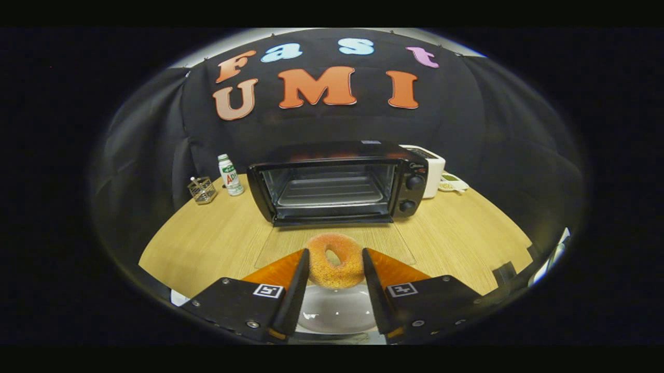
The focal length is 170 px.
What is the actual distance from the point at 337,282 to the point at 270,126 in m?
1.019

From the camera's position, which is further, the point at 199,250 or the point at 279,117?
the point at 279,117

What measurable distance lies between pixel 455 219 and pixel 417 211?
0.125 m

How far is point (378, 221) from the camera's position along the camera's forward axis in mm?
381

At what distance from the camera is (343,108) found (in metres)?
0.831

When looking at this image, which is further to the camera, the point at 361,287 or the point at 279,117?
the point at 279,117

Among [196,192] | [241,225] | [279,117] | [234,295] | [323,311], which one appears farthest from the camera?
[279,117]

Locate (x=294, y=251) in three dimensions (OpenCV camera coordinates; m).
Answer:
(-0.088, 0.141, 0.333)

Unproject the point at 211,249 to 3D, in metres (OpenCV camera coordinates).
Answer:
(-0.310, 0.162, 0.317)

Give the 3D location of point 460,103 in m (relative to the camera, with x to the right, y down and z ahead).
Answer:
(0.828, -0.689, 0.731)

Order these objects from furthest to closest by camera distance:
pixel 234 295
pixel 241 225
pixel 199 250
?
pixel 241 225 > pixel 199 250 > pixel 234 295

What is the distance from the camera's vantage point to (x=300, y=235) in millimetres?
382

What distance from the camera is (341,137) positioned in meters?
0.926

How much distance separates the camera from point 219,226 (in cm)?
41.2

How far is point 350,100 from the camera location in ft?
2.639

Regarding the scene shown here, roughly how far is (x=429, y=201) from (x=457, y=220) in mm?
129

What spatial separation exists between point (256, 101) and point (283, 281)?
1.091 m

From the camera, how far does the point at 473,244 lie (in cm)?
29.1

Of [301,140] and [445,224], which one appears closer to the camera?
[445,224]

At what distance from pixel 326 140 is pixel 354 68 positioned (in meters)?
0.535

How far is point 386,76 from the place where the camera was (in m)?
0.705

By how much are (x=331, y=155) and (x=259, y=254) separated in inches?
11.52

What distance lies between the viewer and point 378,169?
1.449 ft
